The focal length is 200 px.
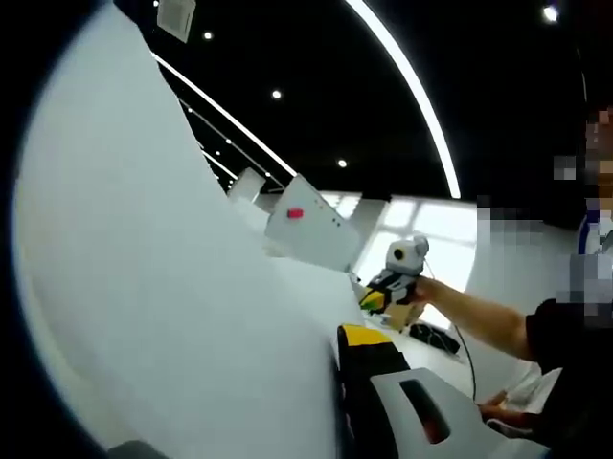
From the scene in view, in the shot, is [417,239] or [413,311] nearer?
[417,239]

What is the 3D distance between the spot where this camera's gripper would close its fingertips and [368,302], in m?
0.22

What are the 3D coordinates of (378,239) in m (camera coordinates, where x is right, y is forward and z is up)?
(0.889, 3.216, -0.152)

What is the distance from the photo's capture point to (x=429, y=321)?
81.53 inches

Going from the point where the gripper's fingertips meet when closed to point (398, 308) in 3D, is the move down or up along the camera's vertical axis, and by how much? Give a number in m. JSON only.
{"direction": "down", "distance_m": 0.624}

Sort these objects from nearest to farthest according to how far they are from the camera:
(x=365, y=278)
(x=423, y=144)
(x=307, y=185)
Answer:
1. (x=307, y=185)
2. (x=423, y=144)
3. (x=365, y=278)

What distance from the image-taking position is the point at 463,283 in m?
2.04

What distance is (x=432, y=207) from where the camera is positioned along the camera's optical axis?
2857mm

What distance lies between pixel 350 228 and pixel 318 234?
342 mm

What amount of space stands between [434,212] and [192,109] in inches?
224.99

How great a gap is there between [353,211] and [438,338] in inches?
116.66

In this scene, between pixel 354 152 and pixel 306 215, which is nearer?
pixel 306 215

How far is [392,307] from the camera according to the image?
1.61 metres

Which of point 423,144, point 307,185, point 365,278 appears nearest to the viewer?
point 307,185

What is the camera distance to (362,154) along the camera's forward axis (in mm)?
3244

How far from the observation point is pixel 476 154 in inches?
76.48

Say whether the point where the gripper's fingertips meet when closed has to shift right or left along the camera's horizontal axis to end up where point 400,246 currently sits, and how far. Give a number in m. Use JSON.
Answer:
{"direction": "right", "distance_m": 0.153}

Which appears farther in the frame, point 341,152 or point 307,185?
point 341,152

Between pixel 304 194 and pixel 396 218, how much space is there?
2.31 meters

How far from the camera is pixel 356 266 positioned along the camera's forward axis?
3215 mm

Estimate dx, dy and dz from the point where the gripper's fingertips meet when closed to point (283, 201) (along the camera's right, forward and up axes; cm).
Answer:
(-25.2, 109.8, 22.9)

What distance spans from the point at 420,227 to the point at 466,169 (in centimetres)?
115.2

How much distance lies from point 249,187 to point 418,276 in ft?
18.75

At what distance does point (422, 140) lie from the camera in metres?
2.35

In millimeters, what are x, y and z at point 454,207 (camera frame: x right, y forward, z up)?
(1984, 2611, 339)

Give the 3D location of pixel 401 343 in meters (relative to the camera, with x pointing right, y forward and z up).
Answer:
(0.366, 0.795, -0.536)

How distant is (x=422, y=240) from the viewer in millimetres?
371
